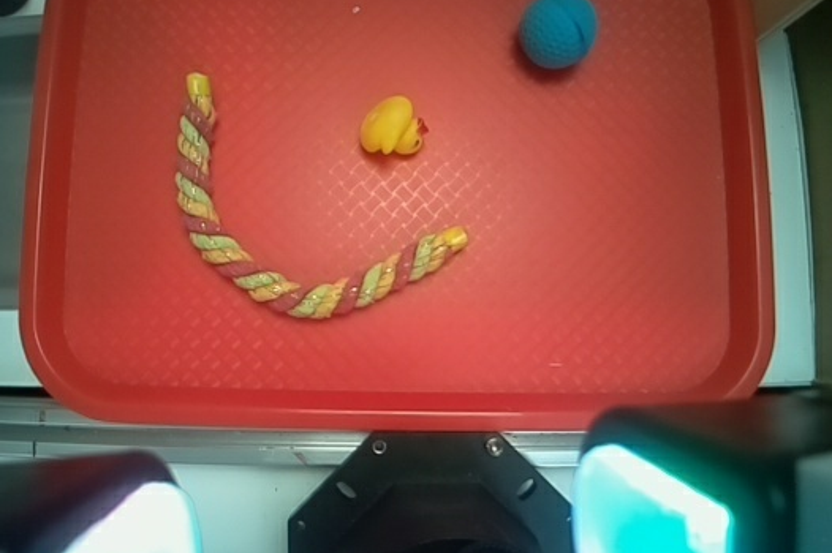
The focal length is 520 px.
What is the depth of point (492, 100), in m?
0.292
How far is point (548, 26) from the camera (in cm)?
27.4
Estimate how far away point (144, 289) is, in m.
0.281
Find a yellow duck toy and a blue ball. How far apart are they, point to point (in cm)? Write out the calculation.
Yellow duck toy: at (391, 127), depth: about 27.4 cm
Blue ball: at (557, 29), depth: about 27.2 cm
Gap in the image plane: about 10.4 cm
Depth gap = 27.4 - 27.2 = 0.2 cm
Distance = sqrt(gap in the image plane^2 + depth gap^2) = sqrt(10.4^2 + 0.2^2) = 10.4 cm
